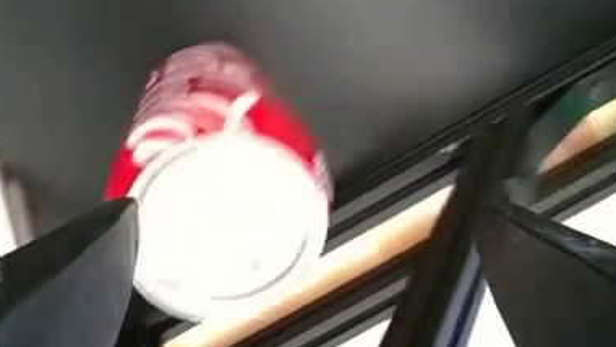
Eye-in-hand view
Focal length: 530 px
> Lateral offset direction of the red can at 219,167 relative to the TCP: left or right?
left
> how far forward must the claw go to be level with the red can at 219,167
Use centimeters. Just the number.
1.9
